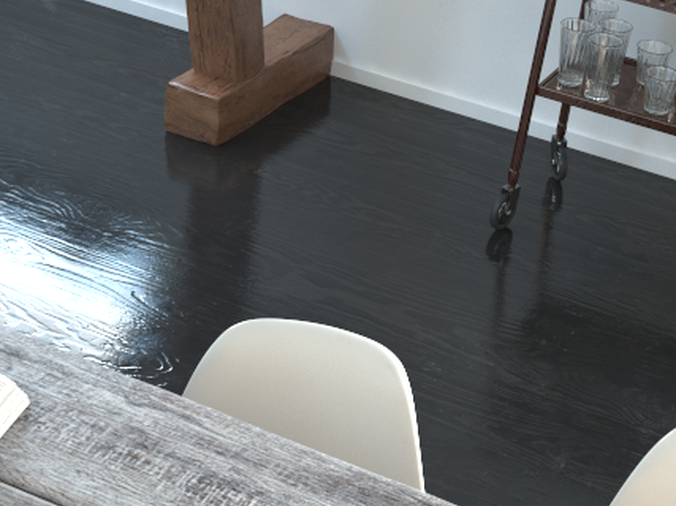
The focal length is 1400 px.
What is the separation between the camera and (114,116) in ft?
13.4

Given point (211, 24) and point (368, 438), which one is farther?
point (211, 24)

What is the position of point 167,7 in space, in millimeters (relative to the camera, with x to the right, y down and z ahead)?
(-543, -793, 4631)

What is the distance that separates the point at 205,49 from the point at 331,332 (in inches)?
88.4

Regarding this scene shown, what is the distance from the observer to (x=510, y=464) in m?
2.86

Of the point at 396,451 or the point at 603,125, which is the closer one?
the point at 396,451

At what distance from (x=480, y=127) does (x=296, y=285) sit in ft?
3.42

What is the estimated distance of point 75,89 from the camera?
166 inches

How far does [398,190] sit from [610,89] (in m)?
0.68

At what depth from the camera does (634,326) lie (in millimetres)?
3306

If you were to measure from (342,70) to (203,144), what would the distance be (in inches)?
24.6

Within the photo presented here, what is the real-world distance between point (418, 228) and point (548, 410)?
787mm

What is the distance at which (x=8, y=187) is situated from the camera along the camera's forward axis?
12.2 feet

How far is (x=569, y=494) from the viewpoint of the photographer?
9.13 ft

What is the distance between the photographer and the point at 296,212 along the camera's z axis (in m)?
3.68

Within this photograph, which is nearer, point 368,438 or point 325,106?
point 368,438

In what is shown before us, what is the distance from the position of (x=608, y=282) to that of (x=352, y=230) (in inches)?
26.3

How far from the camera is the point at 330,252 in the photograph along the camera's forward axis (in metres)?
3.52

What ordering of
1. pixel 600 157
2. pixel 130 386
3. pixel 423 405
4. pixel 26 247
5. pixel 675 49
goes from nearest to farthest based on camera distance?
pixel 130 386 < pixel 423 405 < pixel 26 247 < pixel 675 49 < pixel 600 157

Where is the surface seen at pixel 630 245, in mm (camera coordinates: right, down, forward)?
(767, -19, 3625)

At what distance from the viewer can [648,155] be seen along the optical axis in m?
3.97

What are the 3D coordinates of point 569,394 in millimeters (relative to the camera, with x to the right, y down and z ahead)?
(510, 313, 3065)

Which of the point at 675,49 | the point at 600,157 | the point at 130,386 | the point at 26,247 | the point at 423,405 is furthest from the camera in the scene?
the point at 600,157
